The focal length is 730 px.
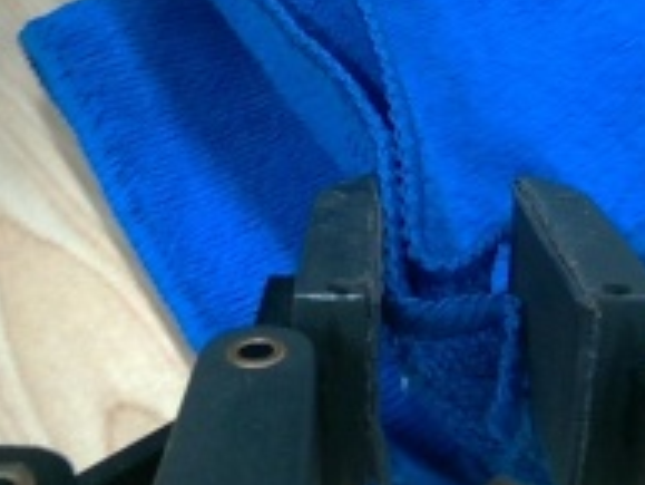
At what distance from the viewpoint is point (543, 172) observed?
13.9 cm

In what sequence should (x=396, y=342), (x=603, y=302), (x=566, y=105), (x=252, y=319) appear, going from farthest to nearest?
(x=566, y=105) → (x=252, y=319) → (x=396, y=342) → (x=603, y=302)

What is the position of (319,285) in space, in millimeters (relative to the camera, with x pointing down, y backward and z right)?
(4, -74, 0)

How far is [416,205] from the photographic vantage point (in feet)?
0.356

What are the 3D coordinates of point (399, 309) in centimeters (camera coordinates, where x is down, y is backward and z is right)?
(0.8, -9.4, 1.0)

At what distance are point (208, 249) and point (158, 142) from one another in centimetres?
3.3

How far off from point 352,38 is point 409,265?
0.038 meters

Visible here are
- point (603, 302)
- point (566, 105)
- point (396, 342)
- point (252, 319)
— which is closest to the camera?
point (603, 302)

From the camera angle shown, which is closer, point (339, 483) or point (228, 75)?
point (339, 483)

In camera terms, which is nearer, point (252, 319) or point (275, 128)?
point (252, 319)

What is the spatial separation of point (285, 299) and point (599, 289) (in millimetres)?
34

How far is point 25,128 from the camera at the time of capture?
0.183 meters

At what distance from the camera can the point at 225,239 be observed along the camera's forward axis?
13.6 cm

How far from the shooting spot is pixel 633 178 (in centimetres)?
13.3

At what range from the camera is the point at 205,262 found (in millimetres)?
134

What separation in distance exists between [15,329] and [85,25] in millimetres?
68

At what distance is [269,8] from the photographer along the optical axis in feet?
0.350

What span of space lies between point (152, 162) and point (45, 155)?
0.039m

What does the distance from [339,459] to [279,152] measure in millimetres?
82

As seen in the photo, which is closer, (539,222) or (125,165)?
(539,222)

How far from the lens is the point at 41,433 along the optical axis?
141 mm

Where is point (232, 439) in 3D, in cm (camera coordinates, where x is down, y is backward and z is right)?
(1.5, -5.8, -0.7)

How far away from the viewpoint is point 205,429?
0.194 ft
